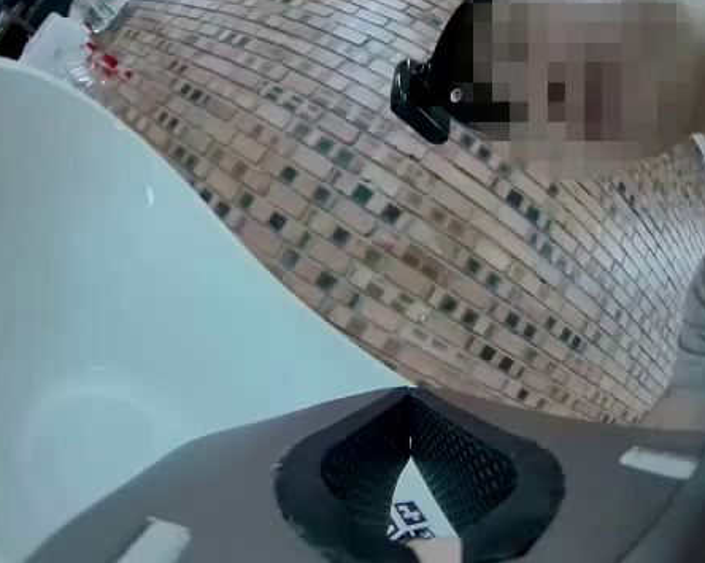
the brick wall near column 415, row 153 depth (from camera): 53.0 cm
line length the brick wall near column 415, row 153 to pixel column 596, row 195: 57.8 cm
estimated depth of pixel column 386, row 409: 9.0 cm
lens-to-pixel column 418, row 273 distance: 55.6 cm
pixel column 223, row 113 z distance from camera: 59.1 cm
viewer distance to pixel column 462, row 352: 56.0 cm
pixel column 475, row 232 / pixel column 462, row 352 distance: 31.1 cm
